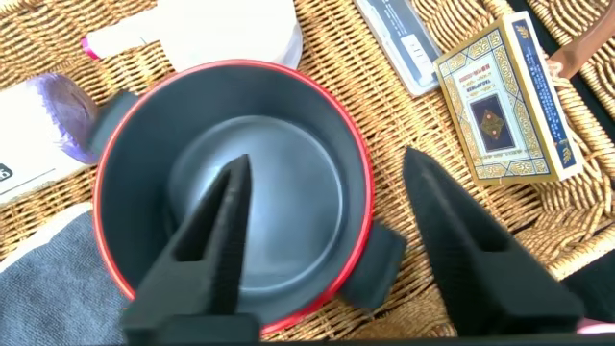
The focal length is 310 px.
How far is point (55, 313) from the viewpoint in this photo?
0.17 meters

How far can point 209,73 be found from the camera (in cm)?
17.8

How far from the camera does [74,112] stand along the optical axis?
0.653 ft

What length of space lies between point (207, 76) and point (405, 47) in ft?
0.49

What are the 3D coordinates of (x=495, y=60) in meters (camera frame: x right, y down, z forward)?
(0.113, -0.065, 0.179)

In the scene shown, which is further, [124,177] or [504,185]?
[504,185]

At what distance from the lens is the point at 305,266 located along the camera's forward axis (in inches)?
7.78

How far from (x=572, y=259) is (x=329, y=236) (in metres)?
0.13

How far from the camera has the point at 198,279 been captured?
75mm

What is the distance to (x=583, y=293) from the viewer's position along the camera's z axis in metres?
0.21

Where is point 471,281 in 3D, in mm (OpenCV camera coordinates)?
(43, 28, 79)

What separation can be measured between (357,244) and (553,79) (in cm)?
14.7

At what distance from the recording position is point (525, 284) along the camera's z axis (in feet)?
0.23

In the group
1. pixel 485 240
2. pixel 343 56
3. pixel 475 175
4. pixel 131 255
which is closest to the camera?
pixel 485 240

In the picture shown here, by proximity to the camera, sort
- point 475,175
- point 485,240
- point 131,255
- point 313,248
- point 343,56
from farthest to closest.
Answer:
point 343,56, point 475,175, point 313,248, point 131,255, point 485,240

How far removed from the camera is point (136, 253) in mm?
174

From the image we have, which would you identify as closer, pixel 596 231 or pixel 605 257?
pixel 596 231

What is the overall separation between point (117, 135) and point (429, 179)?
157 mm

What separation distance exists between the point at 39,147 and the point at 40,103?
0.03 m

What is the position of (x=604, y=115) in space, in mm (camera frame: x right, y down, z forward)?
(236, -44, 239)

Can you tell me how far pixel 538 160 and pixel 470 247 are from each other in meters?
0.14

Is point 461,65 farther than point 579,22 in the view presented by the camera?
No

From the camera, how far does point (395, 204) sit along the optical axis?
22.3 centimetres
